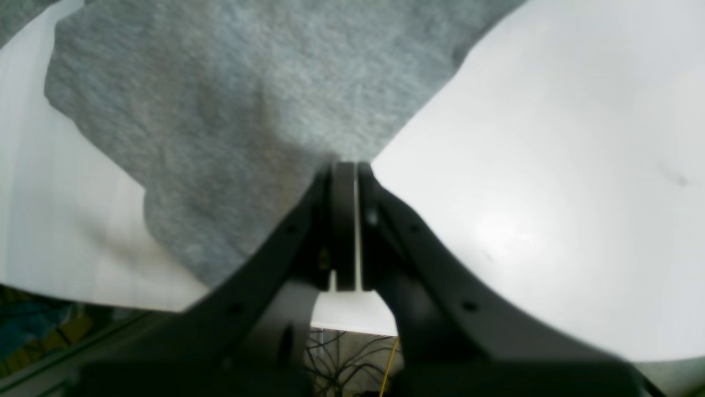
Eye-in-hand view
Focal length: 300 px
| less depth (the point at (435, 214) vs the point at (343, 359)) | The point at (435, 214). |
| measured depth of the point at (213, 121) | 142 millimetres. |
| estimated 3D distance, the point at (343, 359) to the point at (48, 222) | 921 millimetres. |
